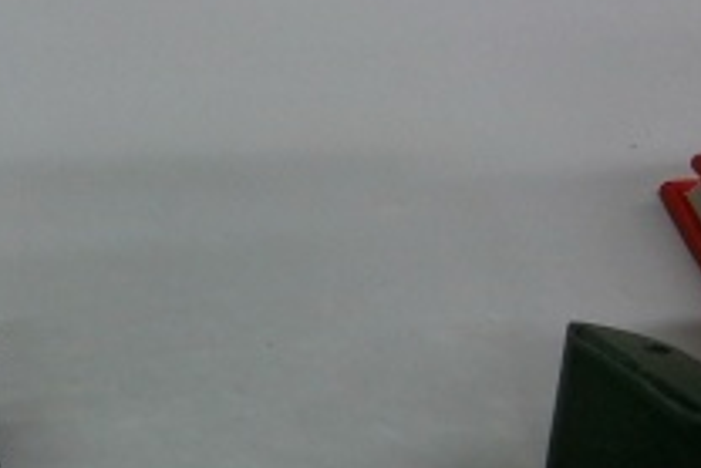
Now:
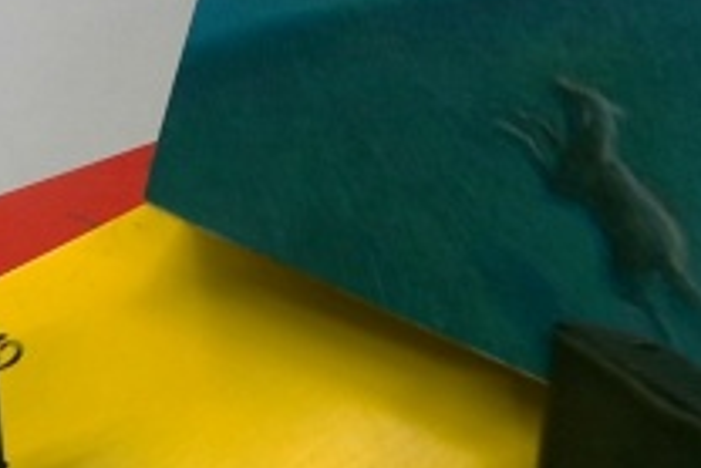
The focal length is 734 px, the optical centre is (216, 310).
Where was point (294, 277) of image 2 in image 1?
out of view
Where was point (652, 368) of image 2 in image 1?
on the gripper
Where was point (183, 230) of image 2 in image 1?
out of view
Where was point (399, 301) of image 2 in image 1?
out of view
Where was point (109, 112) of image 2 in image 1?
out of view
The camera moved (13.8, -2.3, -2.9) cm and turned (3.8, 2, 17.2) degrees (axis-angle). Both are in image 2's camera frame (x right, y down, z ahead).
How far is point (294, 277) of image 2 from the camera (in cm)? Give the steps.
Same point in image 1: out of view, so can't triangulate
Estimated depth ≈ 12.0 cm
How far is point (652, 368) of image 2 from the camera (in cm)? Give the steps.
Same point in image 1: it moves with the camera, so can't triangulate
Estimated depth ≈ 7.6 cm
